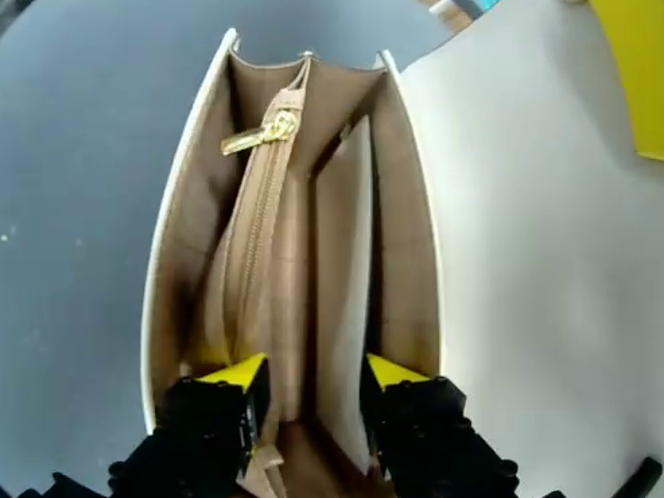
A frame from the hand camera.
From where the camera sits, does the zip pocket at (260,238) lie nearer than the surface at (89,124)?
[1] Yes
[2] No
1
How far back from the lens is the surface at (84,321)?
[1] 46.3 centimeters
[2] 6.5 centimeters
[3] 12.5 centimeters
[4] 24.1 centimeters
3
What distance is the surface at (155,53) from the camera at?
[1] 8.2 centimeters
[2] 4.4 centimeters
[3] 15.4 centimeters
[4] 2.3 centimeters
3
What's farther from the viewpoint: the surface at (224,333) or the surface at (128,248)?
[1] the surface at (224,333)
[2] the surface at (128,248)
2
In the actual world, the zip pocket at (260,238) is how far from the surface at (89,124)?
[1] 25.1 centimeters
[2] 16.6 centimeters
2
